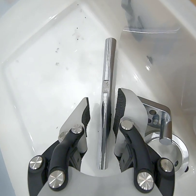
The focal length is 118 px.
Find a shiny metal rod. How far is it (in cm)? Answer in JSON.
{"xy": [107, 78], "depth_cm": 13.6}
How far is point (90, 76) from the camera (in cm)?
15.1
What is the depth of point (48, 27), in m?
0.173
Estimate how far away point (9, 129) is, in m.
0.182
